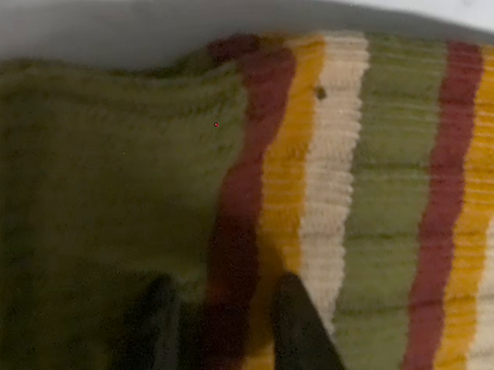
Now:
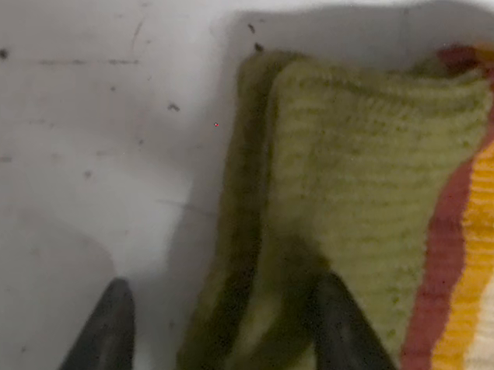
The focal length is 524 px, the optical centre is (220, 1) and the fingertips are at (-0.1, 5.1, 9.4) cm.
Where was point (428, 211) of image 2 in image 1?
[201, 224]
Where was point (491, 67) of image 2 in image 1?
[247, 59]
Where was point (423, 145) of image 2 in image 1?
[165, 155]
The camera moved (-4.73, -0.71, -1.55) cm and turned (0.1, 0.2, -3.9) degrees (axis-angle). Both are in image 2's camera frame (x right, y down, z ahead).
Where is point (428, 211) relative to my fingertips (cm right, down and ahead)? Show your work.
In image 1: (201, 224)
Lens distortion: small
With the camera's turn undone = (201, 224) rotated by (-0.1, -0.2, 3.9) degrees = (184, 223)
Shift in x = 184 - 428 = -244 px
Pixels from centre = 184 - 220 = -36 px
Depth = (focal length * move right - pixels from centre * move ahead) / shift = (524 * (-4.73) - (-36) * (-1.55)) / (-244) = (-2478.52 - 55.8) / (-244) = -2534.32 / (-244) = 10.4 cm
Right of the camera ~ 4.1 cm
Down from the camera ~ 3.9 cm
From the fingertips = (right, down, depth) - fingertips = (4.1, 3.9, 10.4) - (-0.1, 5.1, 9.4) = (4.2, -1.2, 1.0) cm
Would closing now pinch that exact spot? maybe
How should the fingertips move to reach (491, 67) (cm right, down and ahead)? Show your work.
In image 1: (247, 59)
Lens distortion: small
With the camera's turn undone = (247, 59) rotated by (-0.1, -0.2, 3.9) degrees = (241, 62)
Shift in x = 241 - 491 = -250 px
Pixels from centre = 241 - 220 = 21 px
Depth = (focal length * move right - pixels from centre * move ahead) / shift = (524 * (-4.73) - 21 * (-1.55)) / (-250) = (-2478.52 - (-32.55)) / (-250) = -2445.97 / (-250) = 9.8 cm
Right of the camera = (x - centre x) * depth / focal length = (491 - 220) * 9.8 / 524 = 5.1 cm
Down from the camera = (y - centre y) * depth / focal length = (67 - 1) * 9.8 / 524 = 1.2 cm
From the fingertips = (right, down, depth) - fingertips = (5.1, 1.2, 9.8) - (-0.1, 5.1, 9.4) = (5.2, -3.9, 0.4) cm
Would closing now pinch that exact spot? no
